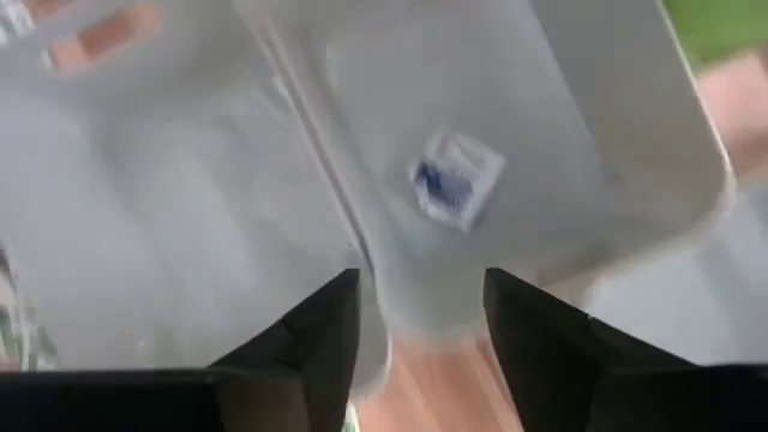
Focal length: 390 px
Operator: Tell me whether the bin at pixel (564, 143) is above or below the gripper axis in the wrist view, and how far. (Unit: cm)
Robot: 1.9 centimeters up
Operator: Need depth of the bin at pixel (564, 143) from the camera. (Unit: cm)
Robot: 21.3 centimeters
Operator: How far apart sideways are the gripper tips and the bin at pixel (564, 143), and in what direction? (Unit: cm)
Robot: 8.4 centimeters right
